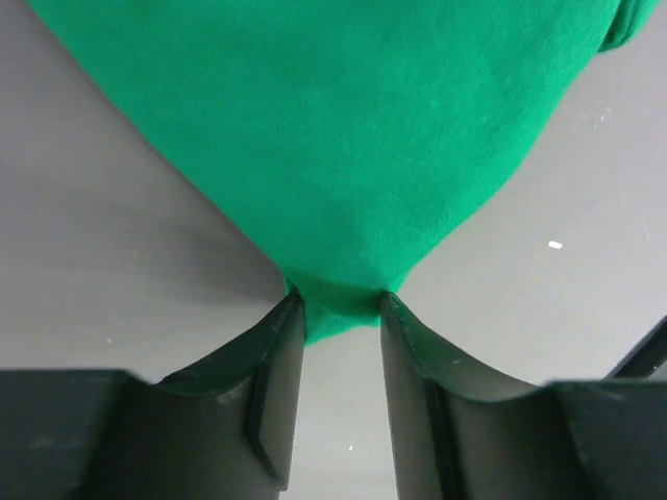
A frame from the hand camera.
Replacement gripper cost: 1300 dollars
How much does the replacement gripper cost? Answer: 1300 dollars
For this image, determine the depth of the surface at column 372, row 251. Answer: Close to 5.4 inches.
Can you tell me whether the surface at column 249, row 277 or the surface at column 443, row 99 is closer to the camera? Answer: The surface at column 443, row 99, by the look of it.
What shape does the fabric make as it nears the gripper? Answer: A tapering V shape
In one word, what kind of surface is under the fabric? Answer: Tabletop
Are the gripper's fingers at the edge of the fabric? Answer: Yes, they are.
